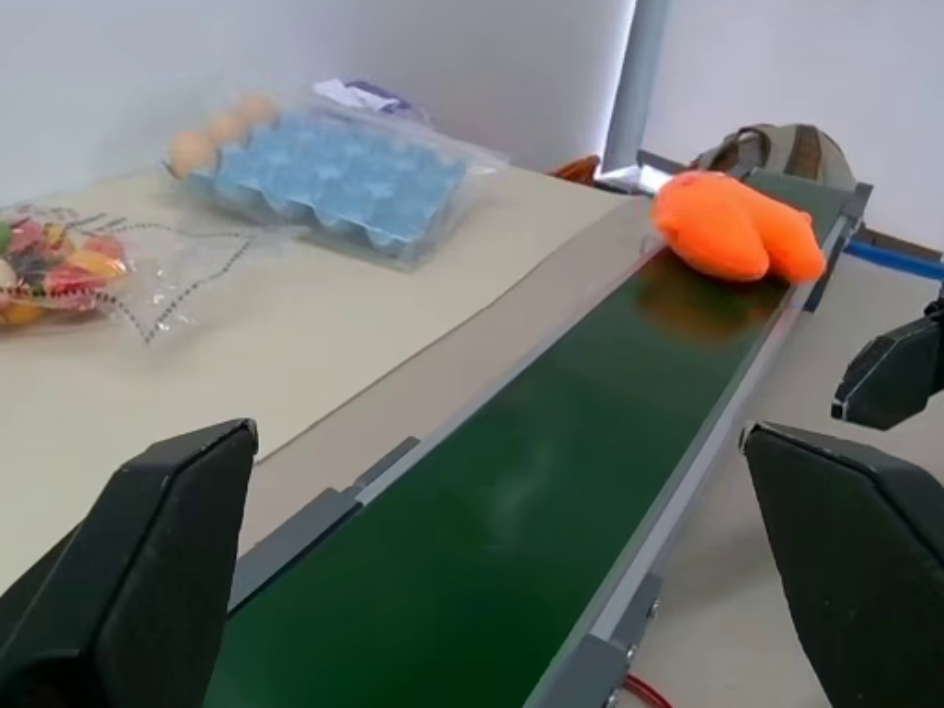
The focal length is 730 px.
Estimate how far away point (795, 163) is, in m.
1.368
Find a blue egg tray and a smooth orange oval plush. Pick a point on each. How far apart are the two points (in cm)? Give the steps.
Blue egg tray: pixel (372, 189), depth ≈ 60.1 cm
Smooth orange oval plush: pixel (701, 220), depth ≈ 42.2 cm
Difference across the image ≈ 21.7 cm
Depth difference = 60.1 − 42.2 = 17.9 cm
Total distance = √(difference across the image² + depth difference²) = √(21.7² + 17.9²) = 28.1 cm
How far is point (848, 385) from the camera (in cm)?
21.0
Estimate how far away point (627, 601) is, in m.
0.218
